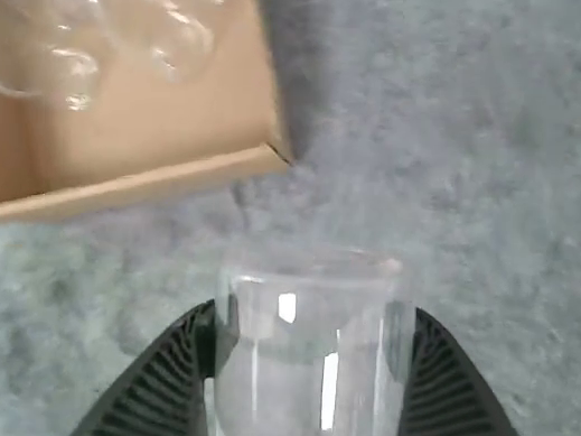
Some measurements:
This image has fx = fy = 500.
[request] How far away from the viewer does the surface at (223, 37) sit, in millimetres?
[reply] 296 millimetres
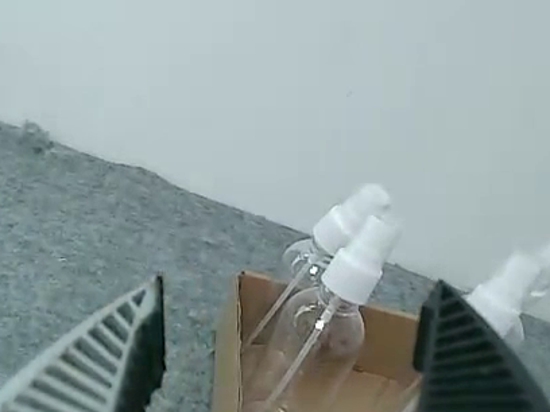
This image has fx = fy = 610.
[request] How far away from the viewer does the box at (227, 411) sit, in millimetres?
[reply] 299 millimetres
